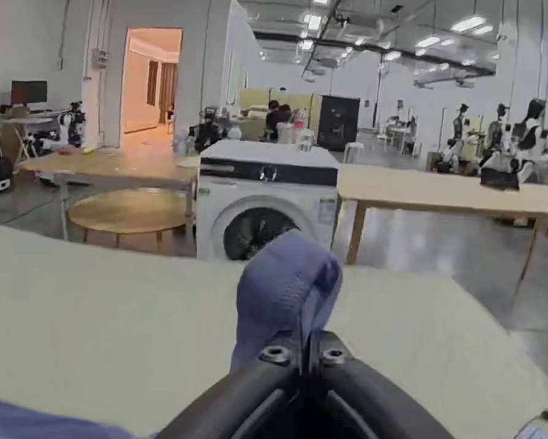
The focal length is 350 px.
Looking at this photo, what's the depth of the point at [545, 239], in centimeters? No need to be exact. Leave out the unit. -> 318
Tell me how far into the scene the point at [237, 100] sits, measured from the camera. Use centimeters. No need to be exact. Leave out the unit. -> 724
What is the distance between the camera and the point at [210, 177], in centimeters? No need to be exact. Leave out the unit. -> 141
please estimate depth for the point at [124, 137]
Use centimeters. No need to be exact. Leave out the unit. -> 667
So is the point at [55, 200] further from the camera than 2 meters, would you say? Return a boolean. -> true
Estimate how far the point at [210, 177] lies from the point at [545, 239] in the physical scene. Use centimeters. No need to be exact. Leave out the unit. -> 381
